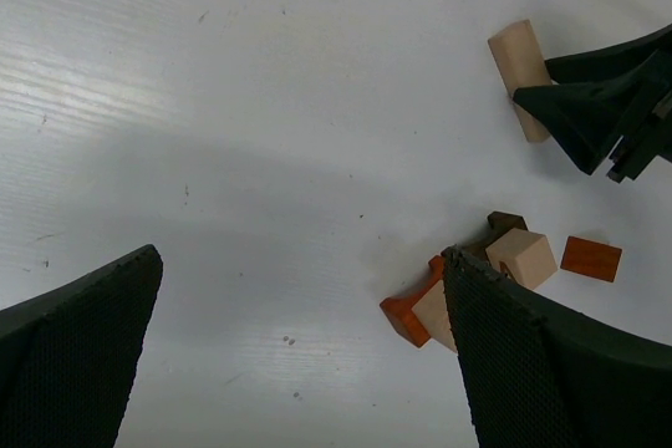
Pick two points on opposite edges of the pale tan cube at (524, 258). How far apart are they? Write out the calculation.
Physical size ≈ 3.9 cm
Endpoints: (506, 234), (542, 282)
Size in the image = sqrt((542 - 506)^2 + (282 - 234)^2) = 60 px
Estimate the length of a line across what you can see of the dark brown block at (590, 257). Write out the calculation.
Physical size ≈ 2.8 cm
Endpoints: (586, 275), (595, 242)
Size in the image = sqrt((595 - 586)^2 + (275 - 242)^2) = 34 px
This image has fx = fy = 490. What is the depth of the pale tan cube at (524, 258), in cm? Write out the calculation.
Depth = focal length * physical size / size in the image = 490 * 3.9 / 60 = 31.9 cm
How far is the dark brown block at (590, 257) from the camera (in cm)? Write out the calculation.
Depth = focal length * physical size / size in the image = 490 * 2.8 / 34 = 40.4 cm
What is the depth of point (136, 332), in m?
0.130
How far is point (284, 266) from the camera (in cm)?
32.1
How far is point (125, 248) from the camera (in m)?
0.281
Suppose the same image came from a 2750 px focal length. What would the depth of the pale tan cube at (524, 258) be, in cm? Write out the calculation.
Depth = focal length * physical size / size in the image = 2750 * 3.9 / 60 = 178.8 cm
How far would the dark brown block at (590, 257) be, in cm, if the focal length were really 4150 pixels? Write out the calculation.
Depth = focal length * physical size / size in the image = 4150 * 2.8 / 34 = 341.8 cm
